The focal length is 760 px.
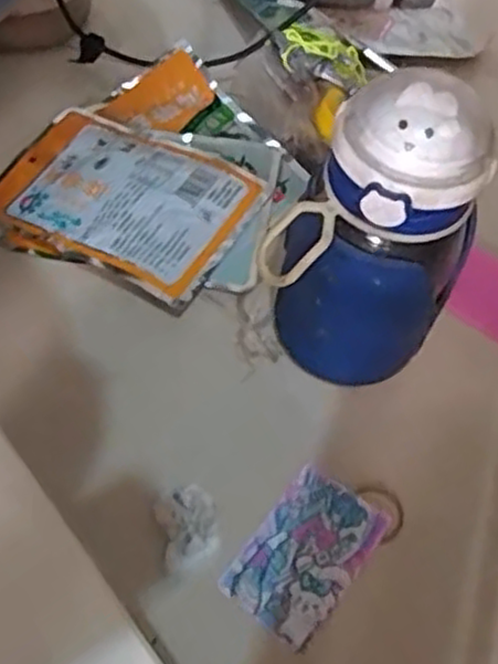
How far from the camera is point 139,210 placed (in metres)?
0.489

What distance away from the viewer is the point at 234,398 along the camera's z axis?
459 millimetres

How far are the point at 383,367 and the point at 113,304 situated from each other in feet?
0.566

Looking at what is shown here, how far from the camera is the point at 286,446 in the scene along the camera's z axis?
1.472ft

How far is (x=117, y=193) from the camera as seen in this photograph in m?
0.498

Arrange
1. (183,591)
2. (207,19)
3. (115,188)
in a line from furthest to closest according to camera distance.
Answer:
(207,19)
(115,188)
(183,591)

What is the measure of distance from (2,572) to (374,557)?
0.205 m

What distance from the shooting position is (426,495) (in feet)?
1.441

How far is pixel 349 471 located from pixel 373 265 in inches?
5.19

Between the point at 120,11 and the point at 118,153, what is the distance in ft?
0.702

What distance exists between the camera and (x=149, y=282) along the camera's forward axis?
0.460 m

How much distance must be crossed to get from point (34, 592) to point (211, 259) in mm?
249

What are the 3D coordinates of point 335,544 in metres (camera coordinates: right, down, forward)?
(0.045, 0.111, 0.411)

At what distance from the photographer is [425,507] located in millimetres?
435

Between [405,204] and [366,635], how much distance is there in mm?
213

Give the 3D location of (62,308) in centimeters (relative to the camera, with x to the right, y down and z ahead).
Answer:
(-11.8, -1.5, 47.5)

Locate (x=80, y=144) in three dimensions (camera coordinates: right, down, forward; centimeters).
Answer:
(-12.2, -13.6, 53.7)

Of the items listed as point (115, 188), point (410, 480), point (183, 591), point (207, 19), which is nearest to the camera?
point (183, 591)

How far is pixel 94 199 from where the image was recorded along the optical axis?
1.639 feet

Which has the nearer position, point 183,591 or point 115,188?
point 183,591

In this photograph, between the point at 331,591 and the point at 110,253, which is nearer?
the point at 331,591

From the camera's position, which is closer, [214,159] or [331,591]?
[331,591]

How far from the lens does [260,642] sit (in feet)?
1.249
